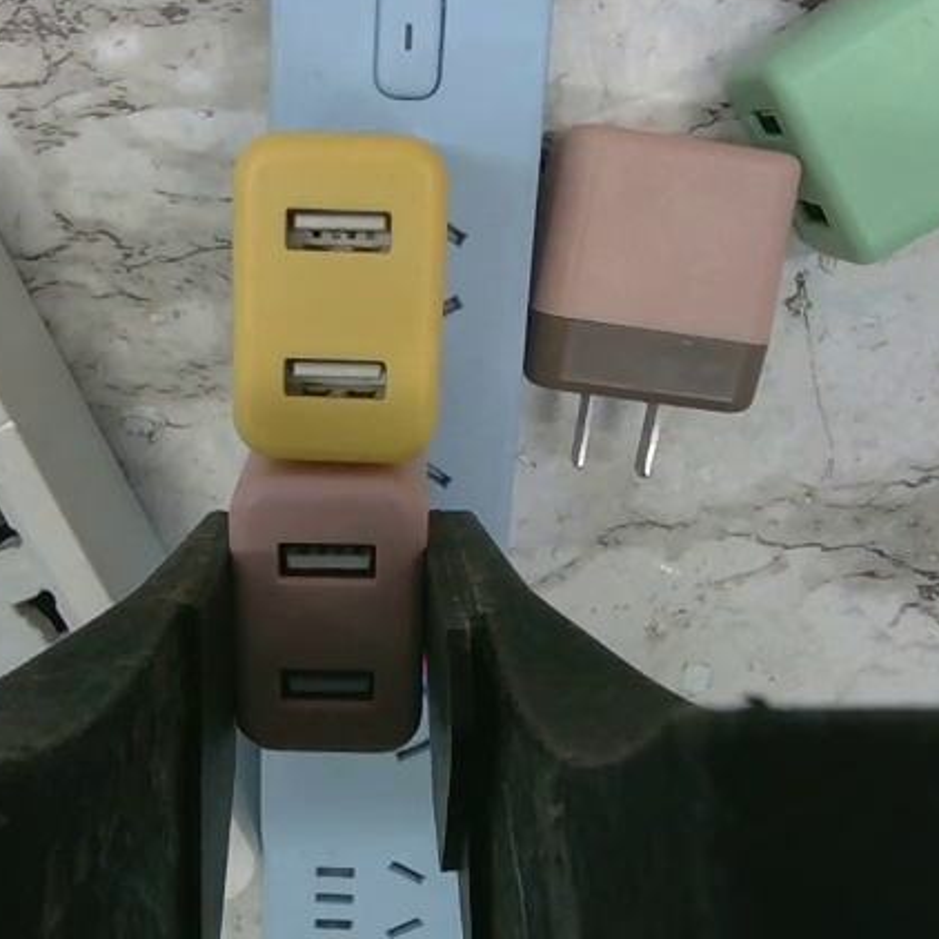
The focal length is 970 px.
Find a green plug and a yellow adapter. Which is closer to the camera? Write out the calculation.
Green plug: pixel (928, 92), depth ~ 15.3 cm
Yellow adapter: pixel (339, 194), depth ~ 11.2 cm
Depths: 11.2 < 15.3
Answer: yellow adapter
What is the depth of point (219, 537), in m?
0.13
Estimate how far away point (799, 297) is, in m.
0.19
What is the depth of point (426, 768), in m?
0.18
